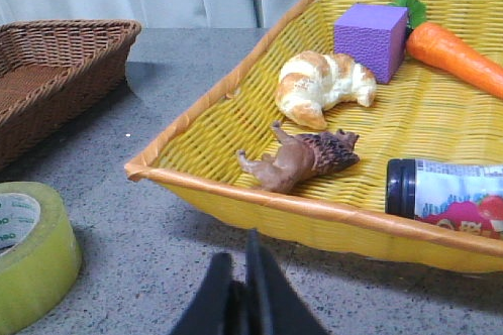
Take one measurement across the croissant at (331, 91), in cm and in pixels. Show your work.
Actual size ≈ 9.5 cm
Endpoints: (276, 84), (374, 98)
Apparent size = √((374 - 276)² + (98 - 84)²) = 99 px
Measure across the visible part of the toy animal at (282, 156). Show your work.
Actual size ≈ 8.9 cm
Endpoints: (246, 172), (347, 131)
Apparent size = √((347 - 246)² + (172 - 131)²) = 109 px
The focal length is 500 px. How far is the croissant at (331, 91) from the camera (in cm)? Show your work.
Depth = focal length × actual size / apparent size = 500 × 9.5 / 99 = 48.0 cm
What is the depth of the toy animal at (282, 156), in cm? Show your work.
Depth = focal length × actual size / apparent size = 500 × 8.9 / 109 = 40.8 cm
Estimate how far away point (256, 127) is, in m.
0.46
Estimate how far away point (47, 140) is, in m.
0.53
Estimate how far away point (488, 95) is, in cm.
47.5
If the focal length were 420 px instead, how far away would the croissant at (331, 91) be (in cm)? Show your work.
Depth = focal length × actual size / apparent size = 420 × 9.5 / 99 = 40.3 cm
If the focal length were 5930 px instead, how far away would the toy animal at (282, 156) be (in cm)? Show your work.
Depth = focal length × actual size / apparent size = 5930 × 8.9 / 109 = 484.2 cm
